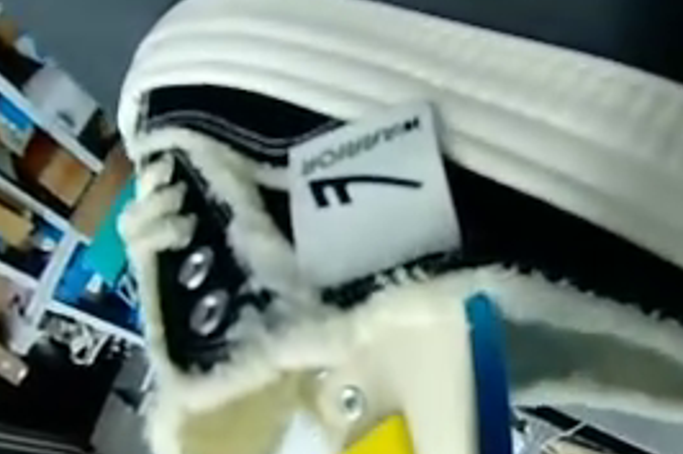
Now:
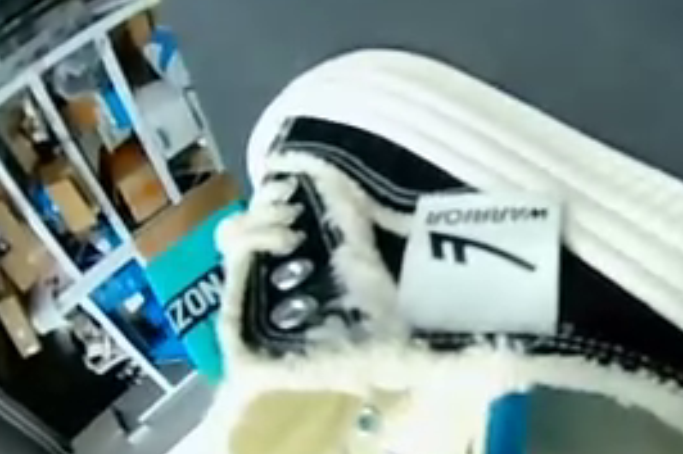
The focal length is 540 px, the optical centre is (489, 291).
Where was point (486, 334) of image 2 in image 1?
[387, 272]
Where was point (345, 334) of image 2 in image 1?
[261, 323]
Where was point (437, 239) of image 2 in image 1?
[318, 188]
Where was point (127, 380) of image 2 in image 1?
[117, 357]
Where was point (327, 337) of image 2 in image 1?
[245, 332]
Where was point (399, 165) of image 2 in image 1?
[262, 115]
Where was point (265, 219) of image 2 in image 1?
[155, 211]
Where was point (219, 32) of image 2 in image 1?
[66, 19]
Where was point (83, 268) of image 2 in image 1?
[37, 273]
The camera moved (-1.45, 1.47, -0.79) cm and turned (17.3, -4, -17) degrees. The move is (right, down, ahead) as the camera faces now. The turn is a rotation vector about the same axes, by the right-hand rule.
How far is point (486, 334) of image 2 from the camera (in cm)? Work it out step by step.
In image 1: (387, 272)
Lens distortion: small
Corrected for the turn = (387, 272) rotated by (-17.3, 4, 17) degrees = (409, 411)
Parallax in x = 409 - 486 = -77 px
Pixels from centre = 409 - 489 = -80 px
Depth = (focal length * move right - pixels from centre * move ahead) / parallax = (540 * (-1.45) - (-80) * (-0.79)) / (-77) = (-783 - 63.2) / (-77) = -846.2 / (-77) = 11.0 cm
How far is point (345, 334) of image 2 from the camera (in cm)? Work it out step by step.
In image 1: (261, 323)
Lens distortion: too large to triangulate
Depth by eye ~ 11.0 cm
